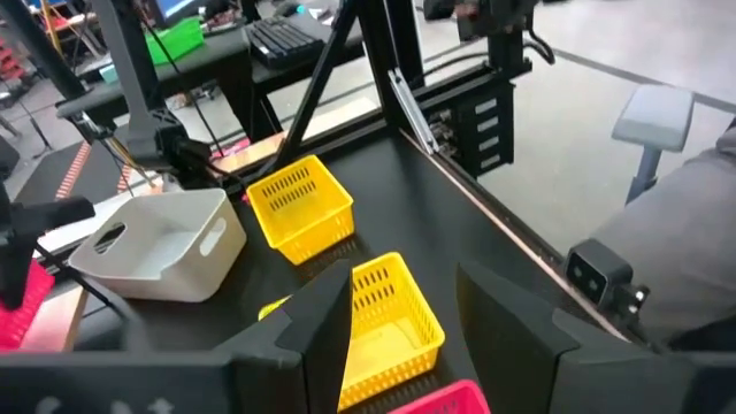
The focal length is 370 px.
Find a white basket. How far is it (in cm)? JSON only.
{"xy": [177, 274], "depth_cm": 44.3}
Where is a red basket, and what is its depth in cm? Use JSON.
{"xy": [39, 276], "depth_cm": 46.3}
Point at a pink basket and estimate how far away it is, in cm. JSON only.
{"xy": [453, 397], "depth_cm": 27.0}
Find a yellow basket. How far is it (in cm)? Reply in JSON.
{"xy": [397, 334], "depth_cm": 38.0}
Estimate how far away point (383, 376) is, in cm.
30.9
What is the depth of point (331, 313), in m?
0.075
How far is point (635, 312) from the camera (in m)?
0.308
